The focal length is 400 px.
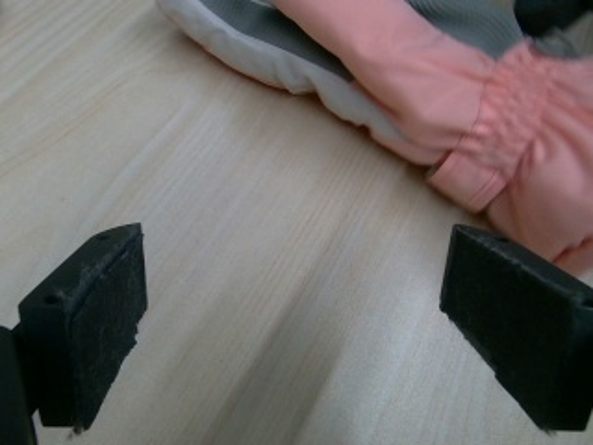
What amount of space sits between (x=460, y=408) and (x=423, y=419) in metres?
0.014

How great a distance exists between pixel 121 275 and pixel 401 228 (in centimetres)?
11.4

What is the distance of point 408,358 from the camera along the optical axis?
0.466 ft

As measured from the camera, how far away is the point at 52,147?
0.149 meters

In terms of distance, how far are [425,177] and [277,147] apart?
0.209 ft

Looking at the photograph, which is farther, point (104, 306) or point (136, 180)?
point (136, 180)

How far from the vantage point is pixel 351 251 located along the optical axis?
15.5cm

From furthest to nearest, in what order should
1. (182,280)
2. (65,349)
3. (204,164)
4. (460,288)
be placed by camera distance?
(204,164)
(182,280)
(460,288)
(65,349)

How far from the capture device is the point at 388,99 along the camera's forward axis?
156 millimetres

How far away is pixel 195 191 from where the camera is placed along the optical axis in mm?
153

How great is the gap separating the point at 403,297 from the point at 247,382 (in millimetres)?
64

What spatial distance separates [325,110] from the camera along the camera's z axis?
0.181 m

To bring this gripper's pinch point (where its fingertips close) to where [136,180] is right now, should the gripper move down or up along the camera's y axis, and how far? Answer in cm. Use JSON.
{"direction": "up", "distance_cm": 2.4}

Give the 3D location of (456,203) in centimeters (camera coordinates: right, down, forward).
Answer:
(6.5, -0.8, 17.1)

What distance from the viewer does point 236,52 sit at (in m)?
0.171

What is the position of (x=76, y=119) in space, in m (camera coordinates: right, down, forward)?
(-0.090, -0.042, 0.156)

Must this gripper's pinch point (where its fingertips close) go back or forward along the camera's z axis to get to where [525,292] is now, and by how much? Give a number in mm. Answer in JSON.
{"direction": "back", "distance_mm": 37}

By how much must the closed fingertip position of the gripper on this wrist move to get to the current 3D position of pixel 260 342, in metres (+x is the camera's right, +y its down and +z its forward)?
(-0.011, 0.033, 0.021)

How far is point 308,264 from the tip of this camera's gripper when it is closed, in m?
0.037

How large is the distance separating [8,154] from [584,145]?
8.09 inches

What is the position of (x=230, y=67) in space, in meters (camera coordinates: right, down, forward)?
(-0.030, -0.071, 0.182)

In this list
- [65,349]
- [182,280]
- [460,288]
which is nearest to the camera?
[65,349]

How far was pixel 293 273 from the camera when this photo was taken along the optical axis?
147 millimetres

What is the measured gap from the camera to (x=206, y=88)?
0.175 m

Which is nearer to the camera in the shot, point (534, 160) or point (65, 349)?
point (65, 349)

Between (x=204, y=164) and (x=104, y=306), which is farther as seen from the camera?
(x=204, y=164)

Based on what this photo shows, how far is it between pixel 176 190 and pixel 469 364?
0.403ft
